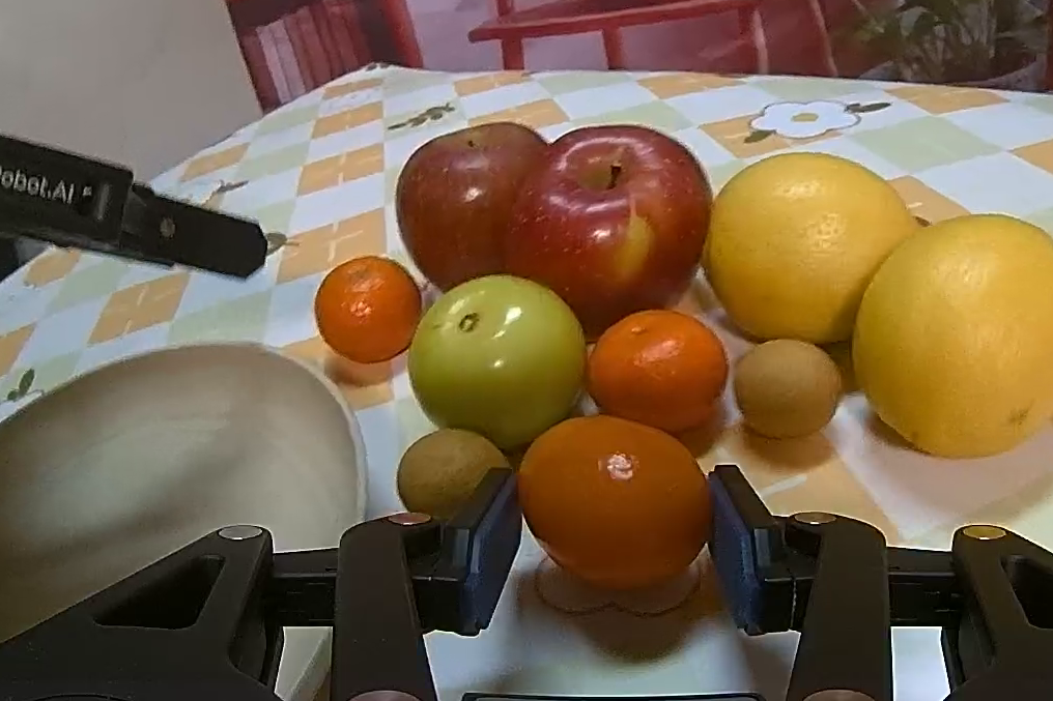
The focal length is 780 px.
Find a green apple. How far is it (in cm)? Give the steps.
Location: (499, 360)
Edge pixels: (416, 330), (583, 389)
Size in the image = sqrt((583 - 416)^2 + (389 - 330)^2) = 177 px
True size: about 4.6 cm
Depth = focal length * true size / size in the image = 780 * 4.6 / 177 = 20.3 cm
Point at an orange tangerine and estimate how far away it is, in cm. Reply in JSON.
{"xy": [614, 494], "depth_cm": 12.6}
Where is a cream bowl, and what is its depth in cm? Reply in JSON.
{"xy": [111, 460], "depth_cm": 21.5}
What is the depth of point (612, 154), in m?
0.23
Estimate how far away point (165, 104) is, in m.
1.05
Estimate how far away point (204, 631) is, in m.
0.06
